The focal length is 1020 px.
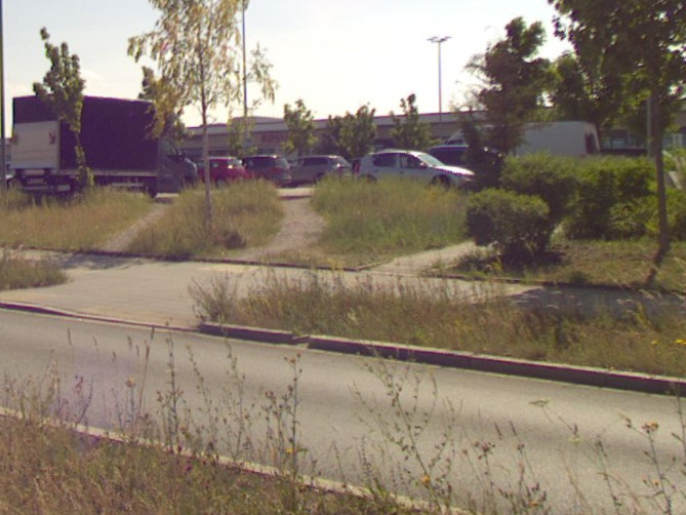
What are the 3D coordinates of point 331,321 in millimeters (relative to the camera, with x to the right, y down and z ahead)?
(-146, 634, 10971)

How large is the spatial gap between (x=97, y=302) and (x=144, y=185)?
21947 millimetres

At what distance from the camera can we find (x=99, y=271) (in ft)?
55.5

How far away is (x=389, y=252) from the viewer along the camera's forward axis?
18.6 meters

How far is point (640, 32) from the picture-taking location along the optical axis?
1701 centimetres

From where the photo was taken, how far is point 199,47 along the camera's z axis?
21.0 meters

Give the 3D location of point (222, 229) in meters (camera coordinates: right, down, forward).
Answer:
(-2.36, -0.52, 20.19)

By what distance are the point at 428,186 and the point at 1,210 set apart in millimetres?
14059

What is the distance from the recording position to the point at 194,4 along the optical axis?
2106 cm

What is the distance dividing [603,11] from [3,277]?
9529mm

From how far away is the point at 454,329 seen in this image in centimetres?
1102

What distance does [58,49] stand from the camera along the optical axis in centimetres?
2853

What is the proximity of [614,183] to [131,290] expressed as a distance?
9.69 m

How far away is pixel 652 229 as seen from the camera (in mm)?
19022

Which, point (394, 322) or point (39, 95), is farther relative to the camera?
point (39, 95)

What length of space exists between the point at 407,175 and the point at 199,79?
48.5 ft

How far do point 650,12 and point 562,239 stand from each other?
13.6 feet

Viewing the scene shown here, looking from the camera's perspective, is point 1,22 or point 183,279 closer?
point 183,279

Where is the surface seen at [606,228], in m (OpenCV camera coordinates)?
(4.43, -0.56, 19.54)

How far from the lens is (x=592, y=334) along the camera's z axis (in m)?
10.7

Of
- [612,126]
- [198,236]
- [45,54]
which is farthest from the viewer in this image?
[612,126]

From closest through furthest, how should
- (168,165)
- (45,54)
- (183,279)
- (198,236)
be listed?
(183,279) → (198,236) → (45,54) → (168,165)

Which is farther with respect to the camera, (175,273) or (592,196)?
(592,196)
